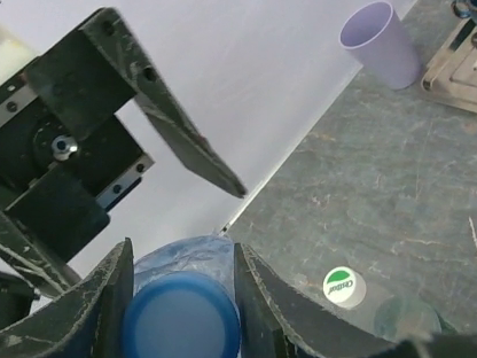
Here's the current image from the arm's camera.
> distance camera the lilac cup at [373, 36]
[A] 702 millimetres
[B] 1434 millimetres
A
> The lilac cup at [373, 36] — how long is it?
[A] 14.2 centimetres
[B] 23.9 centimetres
A
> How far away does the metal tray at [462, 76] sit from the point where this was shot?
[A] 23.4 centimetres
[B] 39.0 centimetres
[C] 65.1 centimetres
C
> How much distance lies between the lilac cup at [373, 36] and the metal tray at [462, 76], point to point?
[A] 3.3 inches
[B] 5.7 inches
B
